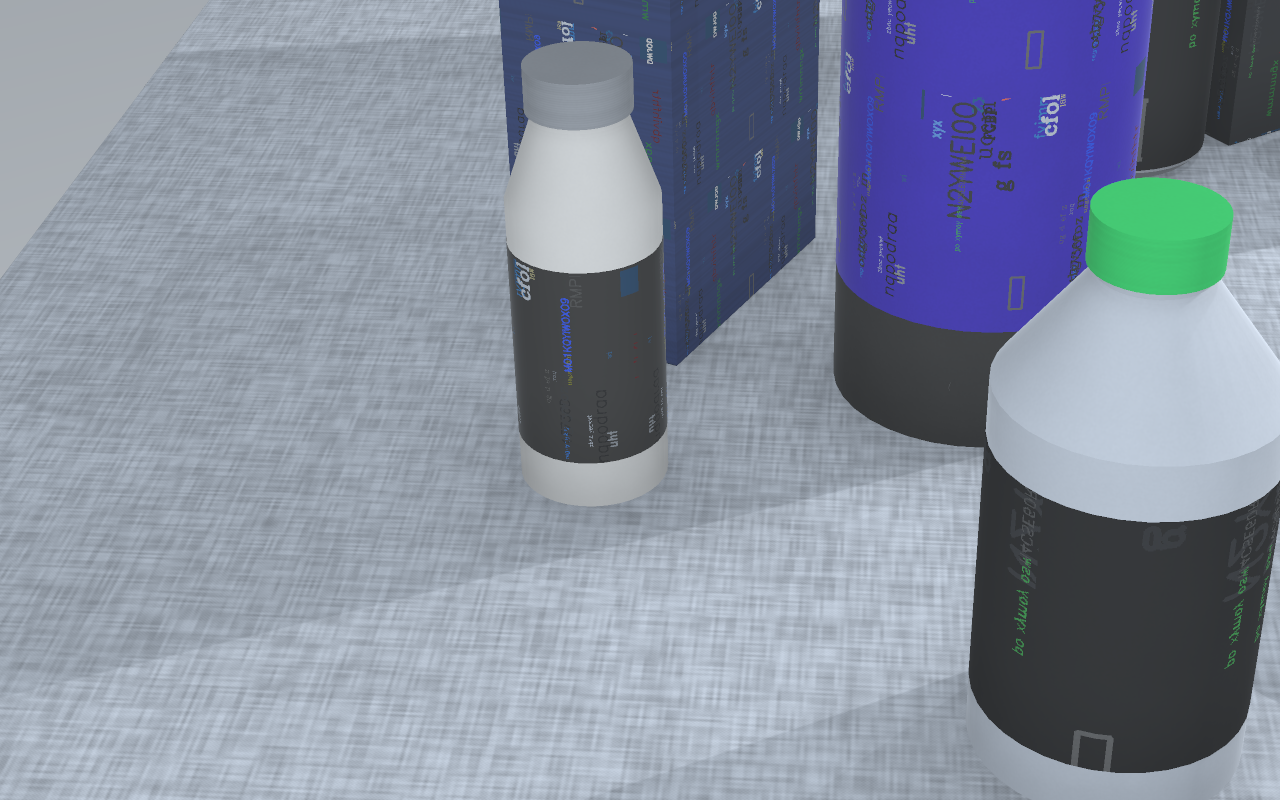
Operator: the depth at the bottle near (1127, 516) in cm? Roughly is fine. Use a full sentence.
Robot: From where the picture was taken, the bottle near (1127, 516) is about 46 cm away.
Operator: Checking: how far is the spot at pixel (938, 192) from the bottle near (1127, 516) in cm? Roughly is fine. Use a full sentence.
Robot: The segment joining the spot at pixel (938, 192) and the bottle near (1127, 516) has a length of 17 cm.
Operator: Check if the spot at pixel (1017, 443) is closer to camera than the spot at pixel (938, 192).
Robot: Yep.
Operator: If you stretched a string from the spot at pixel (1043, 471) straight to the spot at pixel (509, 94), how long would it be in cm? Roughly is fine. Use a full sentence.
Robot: The Euclidean distance from the spot at pixel (1043, 471) to the spot at pixel (509, 94) measures 27 cm.
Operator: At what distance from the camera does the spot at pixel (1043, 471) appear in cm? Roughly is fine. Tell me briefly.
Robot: The depth of the spot at pixel (1043, 471) is 47 cm.
